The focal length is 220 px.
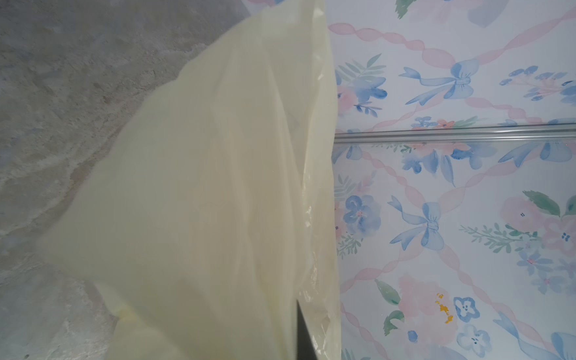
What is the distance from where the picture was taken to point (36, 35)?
185mm

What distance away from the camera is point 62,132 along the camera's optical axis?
0.201 meters

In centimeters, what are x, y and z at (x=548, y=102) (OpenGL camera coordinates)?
(64.7, 18.0, -54.8)

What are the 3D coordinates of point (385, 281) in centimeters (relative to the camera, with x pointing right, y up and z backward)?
(32.7, -32.0, -73.6)

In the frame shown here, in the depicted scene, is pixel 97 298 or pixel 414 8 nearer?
pixel 97 298

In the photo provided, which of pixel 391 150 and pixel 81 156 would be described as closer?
pixel 81 156

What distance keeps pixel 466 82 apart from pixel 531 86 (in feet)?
0.444

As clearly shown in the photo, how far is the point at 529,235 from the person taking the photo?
606mm

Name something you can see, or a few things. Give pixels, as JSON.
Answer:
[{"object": "plastic bag", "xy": [200, 202]}]

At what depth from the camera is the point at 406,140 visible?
2.600ft

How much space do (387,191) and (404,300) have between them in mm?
339

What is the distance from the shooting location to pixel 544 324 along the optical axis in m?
0.555

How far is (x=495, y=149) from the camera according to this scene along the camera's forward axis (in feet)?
2.251

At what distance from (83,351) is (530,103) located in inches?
37.70

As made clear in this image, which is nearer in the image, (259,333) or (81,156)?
(259,333)

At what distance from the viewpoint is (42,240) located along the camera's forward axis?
0.632 ft

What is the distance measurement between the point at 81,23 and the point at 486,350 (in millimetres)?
1005

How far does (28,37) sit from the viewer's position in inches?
7.16
